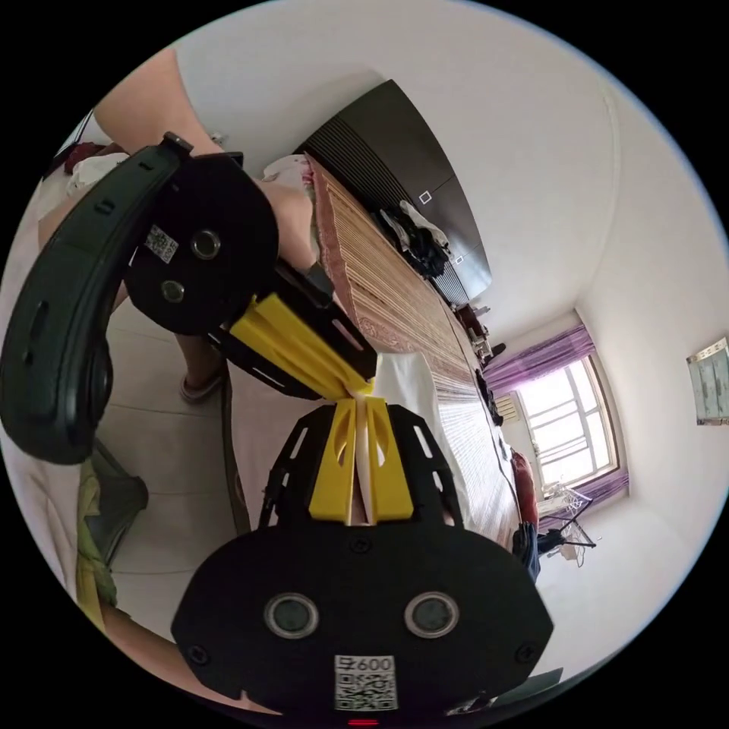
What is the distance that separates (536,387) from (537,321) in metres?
1.549

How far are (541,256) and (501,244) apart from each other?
854mm

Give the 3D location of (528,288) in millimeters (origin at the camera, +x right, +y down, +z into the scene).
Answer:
(2644, -1385, 2700)

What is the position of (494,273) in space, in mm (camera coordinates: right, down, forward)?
(1734, -1334, 2365)

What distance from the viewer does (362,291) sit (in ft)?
1.643

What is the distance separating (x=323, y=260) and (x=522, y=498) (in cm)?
210.8

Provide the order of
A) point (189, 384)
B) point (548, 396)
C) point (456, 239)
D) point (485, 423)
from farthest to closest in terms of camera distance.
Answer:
point (548, 396) > point (456, 239) > point (485, 423) > point (189, 384)

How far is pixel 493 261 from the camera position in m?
2.151

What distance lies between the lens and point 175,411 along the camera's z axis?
0.646 meters

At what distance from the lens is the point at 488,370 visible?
4638 mm

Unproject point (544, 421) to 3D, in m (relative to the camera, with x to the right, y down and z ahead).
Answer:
(4.264, 1.134, 3.954)

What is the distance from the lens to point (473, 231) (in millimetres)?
1643

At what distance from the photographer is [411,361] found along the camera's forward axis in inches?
19.44

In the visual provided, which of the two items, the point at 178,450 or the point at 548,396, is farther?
the point at 548,396

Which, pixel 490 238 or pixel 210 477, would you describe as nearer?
pixel 210 477

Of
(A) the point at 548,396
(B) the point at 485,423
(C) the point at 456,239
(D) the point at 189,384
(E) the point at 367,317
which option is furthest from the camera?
(A) the point at 548,396

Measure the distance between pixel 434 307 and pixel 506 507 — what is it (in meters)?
1.272

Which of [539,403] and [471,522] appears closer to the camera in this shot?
[471,522]

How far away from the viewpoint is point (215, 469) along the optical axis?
681mm

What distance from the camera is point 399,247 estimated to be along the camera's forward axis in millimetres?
1156

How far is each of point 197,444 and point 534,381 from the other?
5.818 metres

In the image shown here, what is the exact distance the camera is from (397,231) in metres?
1.113

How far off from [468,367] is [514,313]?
3074 millimetres
